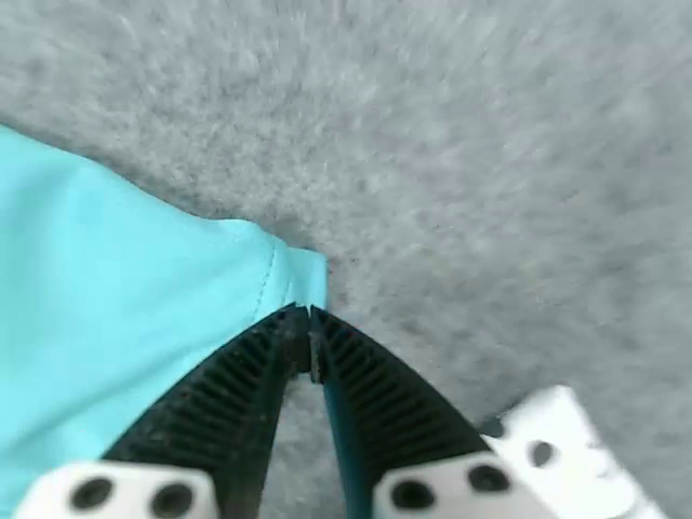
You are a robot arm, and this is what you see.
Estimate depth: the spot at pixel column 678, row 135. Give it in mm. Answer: Its depth is about 177 mm.
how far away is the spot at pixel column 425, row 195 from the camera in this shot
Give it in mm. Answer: Around 168 mm.
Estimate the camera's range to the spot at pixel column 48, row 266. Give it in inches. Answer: Roughly 5.6 in.
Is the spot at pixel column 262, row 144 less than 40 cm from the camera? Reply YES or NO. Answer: YES
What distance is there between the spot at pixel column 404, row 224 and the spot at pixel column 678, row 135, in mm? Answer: Around 105 mm, point to point.
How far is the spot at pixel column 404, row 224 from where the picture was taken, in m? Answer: 0.169 m from the camera.
